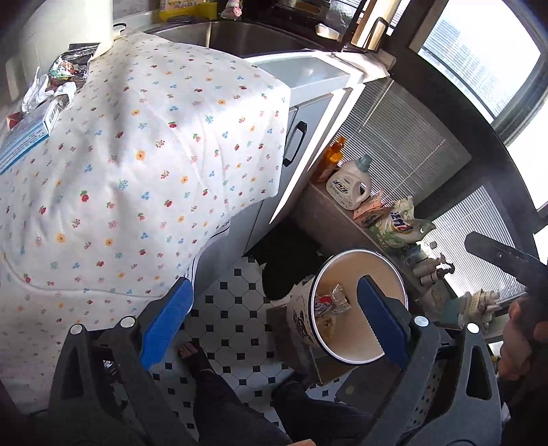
[request] Need depth of point (392, 183) from the camera.
[reply] 75.1 cm.
[request] If I'm looking through this camera, how far away is point (225, 57)?
[reply] 20.6 cm.
[request] Estimate the camera's range to point (265, 292).
[reply] 101.0 cm.
[request] What's the distance to point (309, 44) from the camera position?
[reply] 36.0 cm.
